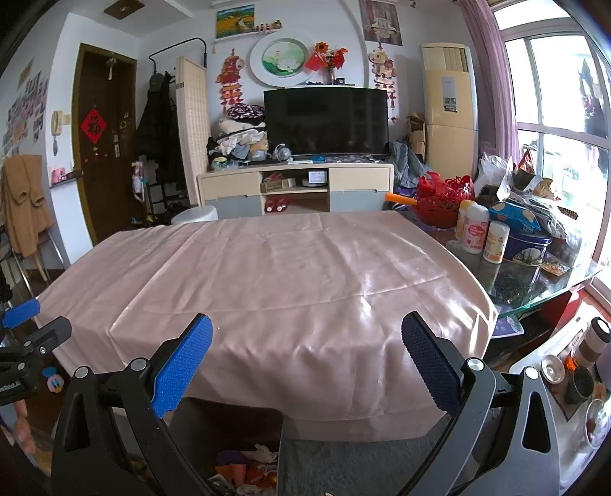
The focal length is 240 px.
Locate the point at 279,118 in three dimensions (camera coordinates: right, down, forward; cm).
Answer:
(-21.1, -112.0, 175.1)

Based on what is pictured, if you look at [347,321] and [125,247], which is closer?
[347,321]

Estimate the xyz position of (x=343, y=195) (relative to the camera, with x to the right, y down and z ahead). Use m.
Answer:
(0.282, -0.409, 1.667)

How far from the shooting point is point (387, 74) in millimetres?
1662

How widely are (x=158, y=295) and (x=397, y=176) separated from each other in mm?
1737

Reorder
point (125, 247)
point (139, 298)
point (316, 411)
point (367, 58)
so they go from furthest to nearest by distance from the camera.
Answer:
1. point (367, 58)
2. point (125, 247)
3. point (139, 298)
4. point (316, 411)

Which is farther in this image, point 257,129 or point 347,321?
point 257,129

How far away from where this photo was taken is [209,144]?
5.887 ft

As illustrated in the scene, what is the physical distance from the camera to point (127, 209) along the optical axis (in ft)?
6.66

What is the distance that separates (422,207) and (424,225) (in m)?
0.06

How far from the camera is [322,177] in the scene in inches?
65.38

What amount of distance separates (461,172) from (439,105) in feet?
1.97

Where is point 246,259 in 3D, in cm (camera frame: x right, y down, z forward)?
(-11.7, 1.6, 46.3)

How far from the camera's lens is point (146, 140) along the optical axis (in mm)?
1738

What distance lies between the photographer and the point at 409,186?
164.2 cm

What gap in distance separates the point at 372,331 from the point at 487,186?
57.9 cm

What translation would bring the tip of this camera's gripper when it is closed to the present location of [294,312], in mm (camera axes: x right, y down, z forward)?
(-15, 47, 183)

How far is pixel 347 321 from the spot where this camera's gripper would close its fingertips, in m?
0.18

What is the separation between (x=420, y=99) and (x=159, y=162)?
2.57 metres

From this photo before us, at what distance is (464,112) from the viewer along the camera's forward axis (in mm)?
1320

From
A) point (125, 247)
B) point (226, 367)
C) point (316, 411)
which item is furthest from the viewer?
point (125, 247)

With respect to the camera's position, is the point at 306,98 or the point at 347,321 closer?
the point at 347,321

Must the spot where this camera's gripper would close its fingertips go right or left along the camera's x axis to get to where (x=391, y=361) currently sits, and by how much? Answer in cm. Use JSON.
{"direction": "right", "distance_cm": 10.9}

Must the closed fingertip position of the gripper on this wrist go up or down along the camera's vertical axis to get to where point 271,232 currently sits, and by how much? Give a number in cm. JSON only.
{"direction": "up", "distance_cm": 8.3}

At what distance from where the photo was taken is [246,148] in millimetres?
1769

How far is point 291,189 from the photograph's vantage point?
1745 mm

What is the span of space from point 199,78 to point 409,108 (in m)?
1.93
